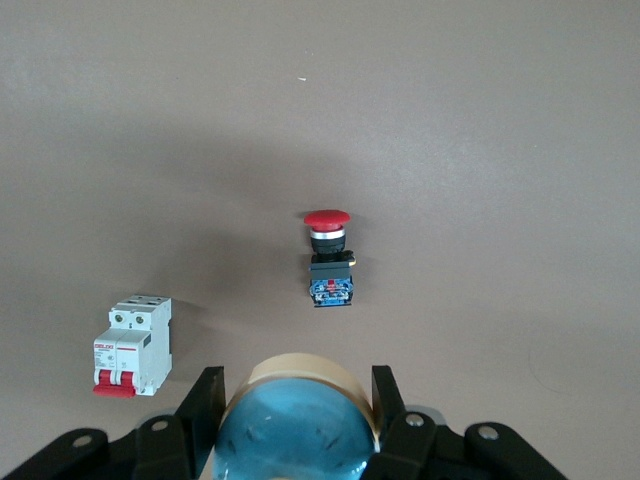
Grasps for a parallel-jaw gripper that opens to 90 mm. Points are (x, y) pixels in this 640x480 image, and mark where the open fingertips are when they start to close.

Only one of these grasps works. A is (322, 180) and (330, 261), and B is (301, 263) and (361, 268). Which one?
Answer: B

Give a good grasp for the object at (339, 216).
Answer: [[298, 257], [365, 253]]

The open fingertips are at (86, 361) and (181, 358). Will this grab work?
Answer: Yes

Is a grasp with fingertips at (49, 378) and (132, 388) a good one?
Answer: No

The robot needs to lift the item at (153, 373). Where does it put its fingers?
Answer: [[87, 347], [177, 354]]

